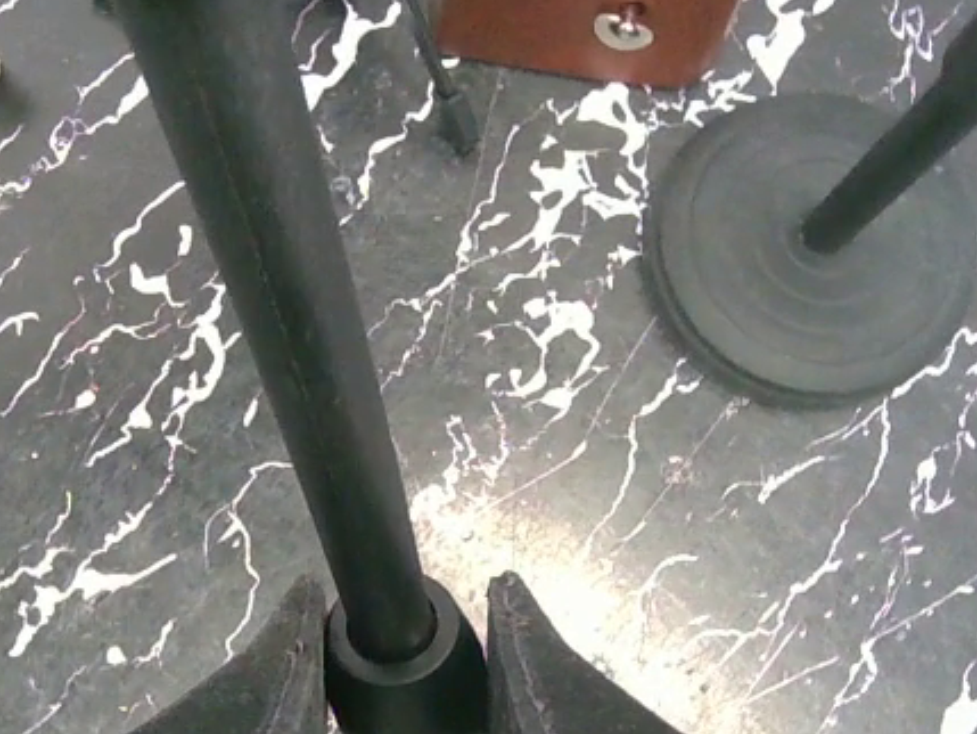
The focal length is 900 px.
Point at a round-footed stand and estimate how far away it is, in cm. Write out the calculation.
Pixel: (795, 327)
Endpoints: (693, 137), (922, 366)
Apparent size = sqrt((922 - 693)**2 + (366 - 137)**2) = 324 px
Actual size ~ 11.2 cm
Distance from the camera = focal length * actual size / apparent size = 900 * 11.2 / 324 = 31.1 cm
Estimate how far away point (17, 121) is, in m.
0.332
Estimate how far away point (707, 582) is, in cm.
30.6
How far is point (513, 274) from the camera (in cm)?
32.3
